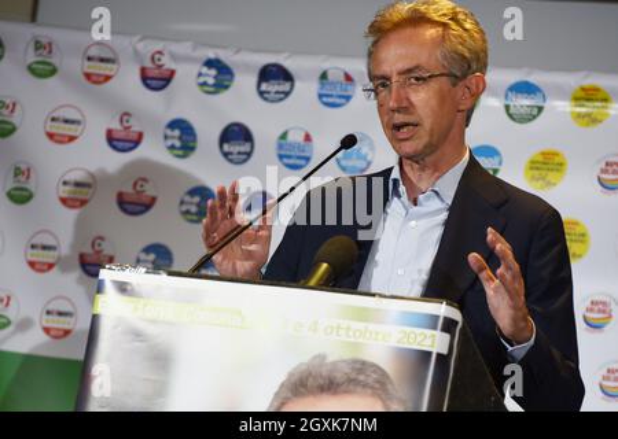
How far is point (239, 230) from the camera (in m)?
2.77
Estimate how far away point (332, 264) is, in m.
2.58
